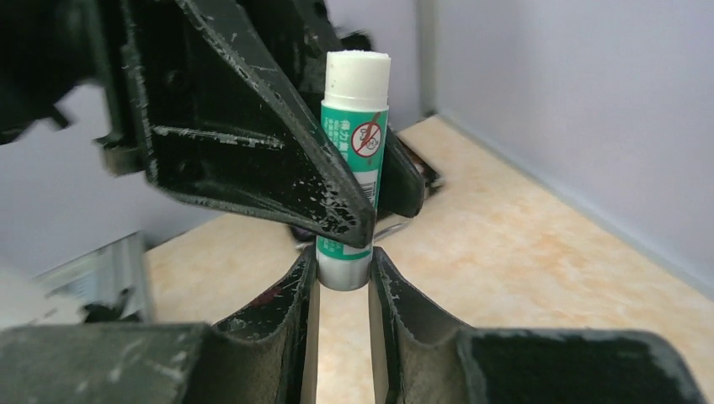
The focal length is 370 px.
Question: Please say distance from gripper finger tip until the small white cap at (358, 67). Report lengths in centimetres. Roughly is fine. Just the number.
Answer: 8

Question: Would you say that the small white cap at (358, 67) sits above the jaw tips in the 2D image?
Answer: yes

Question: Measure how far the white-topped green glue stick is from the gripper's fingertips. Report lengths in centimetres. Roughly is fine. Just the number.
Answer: 7

